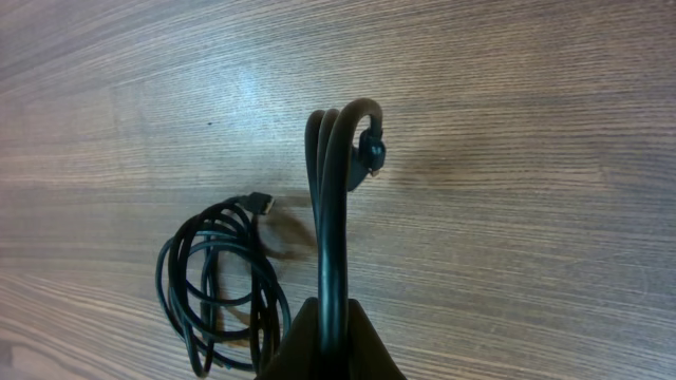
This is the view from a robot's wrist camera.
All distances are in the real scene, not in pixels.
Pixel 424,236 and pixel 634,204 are 118 mm apart.
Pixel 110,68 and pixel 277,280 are 269 mm apart.
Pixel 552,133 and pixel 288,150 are 179 mm apart.
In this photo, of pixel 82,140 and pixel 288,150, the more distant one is pixel 82,140.
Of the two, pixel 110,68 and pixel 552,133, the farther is pixel 110,68.
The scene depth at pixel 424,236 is 237 mm.
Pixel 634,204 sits 188 mm from the camera.
